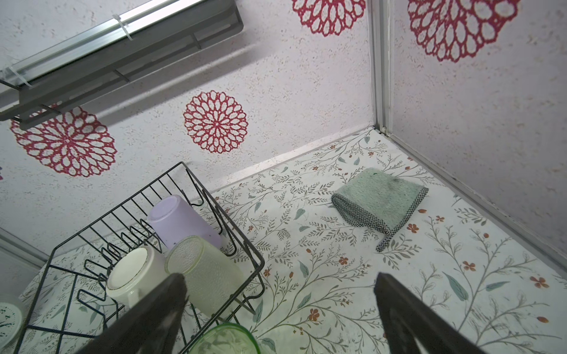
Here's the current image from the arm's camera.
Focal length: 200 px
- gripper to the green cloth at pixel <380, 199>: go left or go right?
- Right, no doubt.
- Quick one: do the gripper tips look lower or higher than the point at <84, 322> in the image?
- In the image, the gripper tips appear higher than the point at <84, 322>.
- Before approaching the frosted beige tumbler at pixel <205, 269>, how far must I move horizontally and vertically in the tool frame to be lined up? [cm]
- To line the gripper up with the frosted beige tumbler at pixel <205, 269> in its own frame, it should move 10.0 cm to the left and 14.2 cm down.
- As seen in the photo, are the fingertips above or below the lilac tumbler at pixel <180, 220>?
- In the photo, the fingertips are below the lilac tumbler at pixel <180, 220>.
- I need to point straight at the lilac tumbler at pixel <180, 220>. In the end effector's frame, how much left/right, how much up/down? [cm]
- Aligning the claw with the lilac tumbler at pixel <180, 220> in the end effector's frame takes 16.9 cm to the left and 13.4 cm down.
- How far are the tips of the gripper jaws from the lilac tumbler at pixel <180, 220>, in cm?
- 29.9 cm in a straight line.
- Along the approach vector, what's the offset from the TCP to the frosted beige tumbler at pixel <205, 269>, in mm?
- 123 mm from the fingertips.
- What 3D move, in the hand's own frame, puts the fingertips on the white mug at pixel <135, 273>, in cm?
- Using the gripper's own axes, the move from the fingertips to the white mug at pixel <135, 273> is 23.3 cm to the left, 19.2 cm down and 15.7 cm forward.
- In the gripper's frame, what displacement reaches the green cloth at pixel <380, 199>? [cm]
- The TCP reaches the green cloth at pixel <380, 199> after a tool-frame translation of 19.0 cm to the right, 12.5 cm down and 25.0 cm forward.
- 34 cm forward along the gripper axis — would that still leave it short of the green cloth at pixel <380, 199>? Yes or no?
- No.
